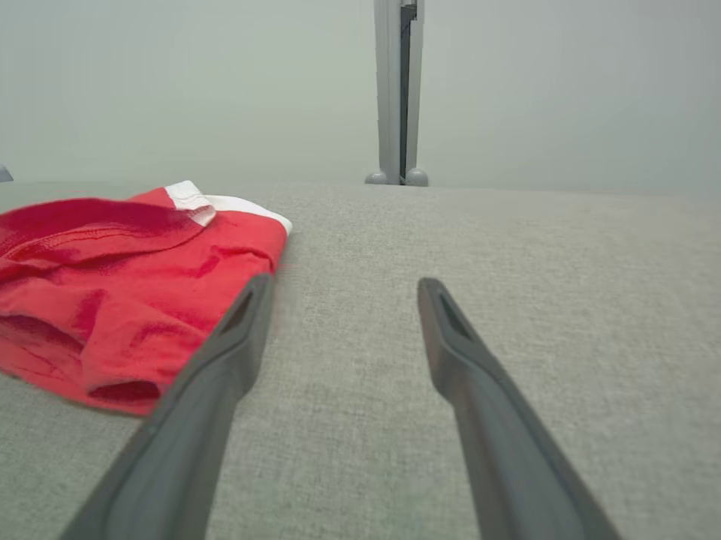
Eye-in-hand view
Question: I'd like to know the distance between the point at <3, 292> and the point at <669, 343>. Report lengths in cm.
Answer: roughly 33.2 centimetres

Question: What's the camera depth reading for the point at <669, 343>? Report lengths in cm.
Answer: roughly 18.9 centimetres

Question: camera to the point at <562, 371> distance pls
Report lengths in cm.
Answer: roughly 17.8 centimetres

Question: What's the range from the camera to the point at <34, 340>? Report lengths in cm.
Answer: roughly 16.1 centimetres

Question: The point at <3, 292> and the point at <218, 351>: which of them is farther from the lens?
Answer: the point at <3, 292>

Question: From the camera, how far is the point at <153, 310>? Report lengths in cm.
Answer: roughly 16.1 centimetres

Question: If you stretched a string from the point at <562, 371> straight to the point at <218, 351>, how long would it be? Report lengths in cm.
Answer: roughly 16.5 centimetres

